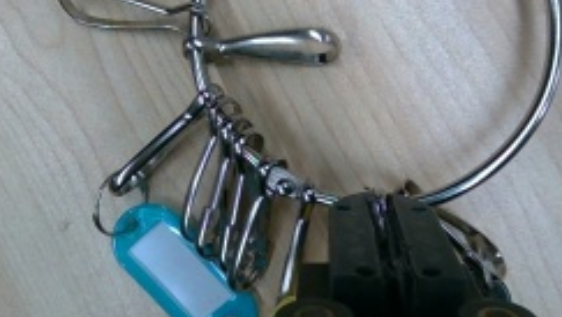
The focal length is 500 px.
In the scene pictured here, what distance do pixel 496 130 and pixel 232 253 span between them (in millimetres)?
76

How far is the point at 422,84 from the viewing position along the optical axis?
0.416ft

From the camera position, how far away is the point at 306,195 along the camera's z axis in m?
0.130

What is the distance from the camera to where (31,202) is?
0.469 ft

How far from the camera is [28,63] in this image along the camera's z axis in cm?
13.9

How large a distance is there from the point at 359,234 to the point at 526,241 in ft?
0.208

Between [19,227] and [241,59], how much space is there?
0.077 meters

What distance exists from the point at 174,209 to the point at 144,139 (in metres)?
0.020

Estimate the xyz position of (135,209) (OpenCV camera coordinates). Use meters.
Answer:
(-0.038, 0.014, 0.136)

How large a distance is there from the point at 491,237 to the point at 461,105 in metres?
0.036

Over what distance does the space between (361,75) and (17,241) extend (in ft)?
0.342

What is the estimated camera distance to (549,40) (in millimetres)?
121

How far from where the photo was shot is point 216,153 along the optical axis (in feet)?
0.438

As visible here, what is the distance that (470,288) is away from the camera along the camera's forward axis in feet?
0.250

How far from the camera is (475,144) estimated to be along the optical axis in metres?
0.126

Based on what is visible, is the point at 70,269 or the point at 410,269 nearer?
the point at 410,269

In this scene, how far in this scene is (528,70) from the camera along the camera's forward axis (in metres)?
0.123

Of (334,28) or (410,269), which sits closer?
(410,269)

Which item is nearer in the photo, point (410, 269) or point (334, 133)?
point (410, 269)

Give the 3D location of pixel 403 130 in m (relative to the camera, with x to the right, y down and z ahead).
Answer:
(0.032, -0.007, 0.128)

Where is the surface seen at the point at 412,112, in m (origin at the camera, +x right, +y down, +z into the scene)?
(0.034, -0.012, 0.128)
